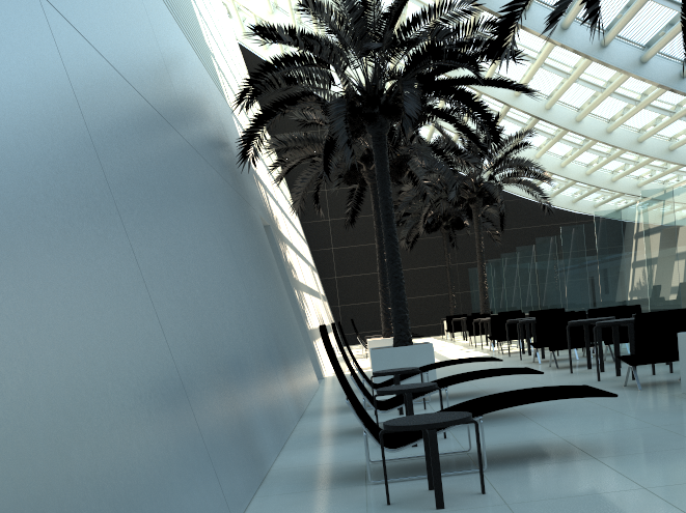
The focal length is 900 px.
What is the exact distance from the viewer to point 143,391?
448 cm

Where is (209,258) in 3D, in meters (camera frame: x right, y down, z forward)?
(-1.21, 0.03, 8.43)

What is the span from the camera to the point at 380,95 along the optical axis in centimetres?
1482

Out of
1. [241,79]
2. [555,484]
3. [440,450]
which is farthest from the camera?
[241,79]

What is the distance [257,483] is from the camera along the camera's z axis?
661cm

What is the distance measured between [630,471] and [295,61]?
415 inches

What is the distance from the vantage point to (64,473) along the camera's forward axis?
3.07 m

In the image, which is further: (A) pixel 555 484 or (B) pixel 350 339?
(B) pixel 350 339

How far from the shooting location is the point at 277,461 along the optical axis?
781 cm

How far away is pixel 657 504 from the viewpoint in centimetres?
466

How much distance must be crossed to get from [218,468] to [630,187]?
29.8 m

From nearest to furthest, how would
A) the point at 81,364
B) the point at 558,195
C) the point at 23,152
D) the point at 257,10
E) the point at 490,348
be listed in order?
the point at 81,364 < the point at 23,152 < the point at 490,348 < the point at 257,10 < the point at 558,195

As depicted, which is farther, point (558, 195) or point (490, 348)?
point (558, 195)

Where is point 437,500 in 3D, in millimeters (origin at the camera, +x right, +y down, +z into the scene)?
(552, 1424, 5162)

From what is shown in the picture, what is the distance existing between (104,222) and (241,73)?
27.9 metres

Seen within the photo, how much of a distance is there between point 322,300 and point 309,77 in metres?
20.7

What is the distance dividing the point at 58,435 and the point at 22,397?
242 millimetres

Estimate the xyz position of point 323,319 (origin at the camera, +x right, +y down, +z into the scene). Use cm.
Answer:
(-61, 197, 2824)

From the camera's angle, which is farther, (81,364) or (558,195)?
(558,195)

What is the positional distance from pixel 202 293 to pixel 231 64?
20926 millimetres

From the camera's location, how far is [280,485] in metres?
6.59

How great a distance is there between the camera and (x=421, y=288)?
39390mm

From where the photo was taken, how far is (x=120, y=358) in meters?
4.31
